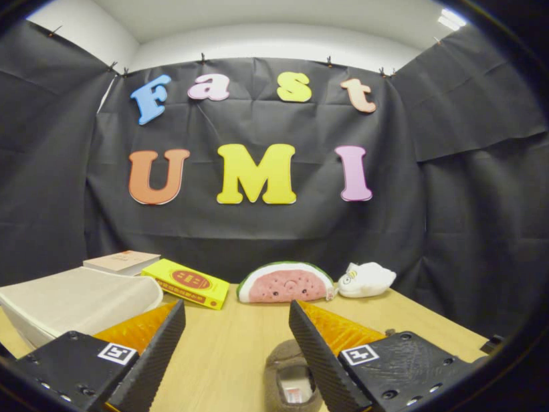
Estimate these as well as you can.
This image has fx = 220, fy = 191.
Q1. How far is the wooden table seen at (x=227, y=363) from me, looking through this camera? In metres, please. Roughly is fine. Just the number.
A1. 0.27

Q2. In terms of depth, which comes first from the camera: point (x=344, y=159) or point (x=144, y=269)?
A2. point (x=144, y=269)

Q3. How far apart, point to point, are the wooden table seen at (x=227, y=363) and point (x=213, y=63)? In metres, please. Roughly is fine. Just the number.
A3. 1.51

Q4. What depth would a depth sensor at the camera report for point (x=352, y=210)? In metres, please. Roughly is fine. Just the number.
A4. 0.98

